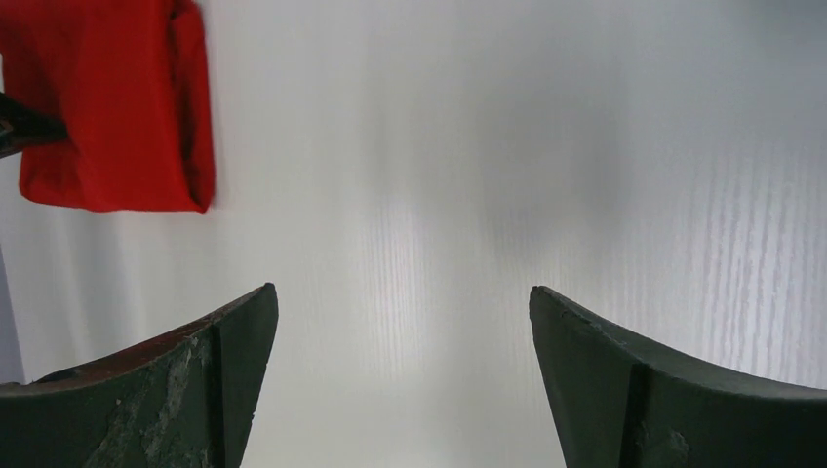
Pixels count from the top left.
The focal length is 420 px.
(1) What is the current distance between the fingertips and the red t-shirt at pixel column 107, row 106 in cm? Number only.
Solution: 39.9
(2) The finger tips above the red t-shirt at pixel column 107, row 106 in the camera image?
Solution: no
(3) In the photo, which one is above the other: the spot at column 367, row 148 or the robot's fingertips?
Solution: the spot at column 367, row 148
